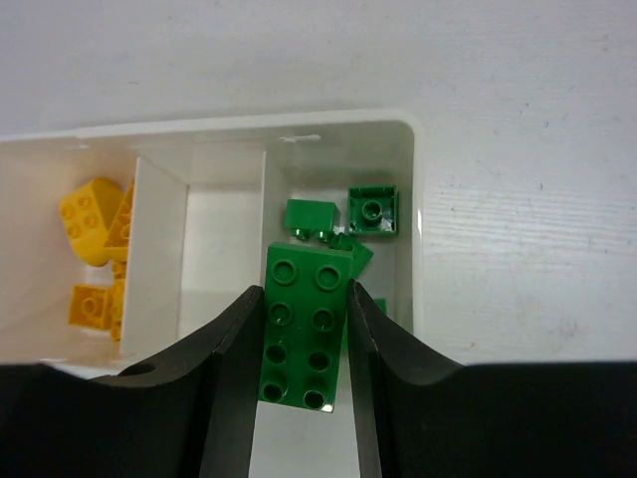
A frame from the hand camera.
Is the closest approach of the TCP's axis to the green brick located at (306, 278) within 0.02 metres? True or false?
True

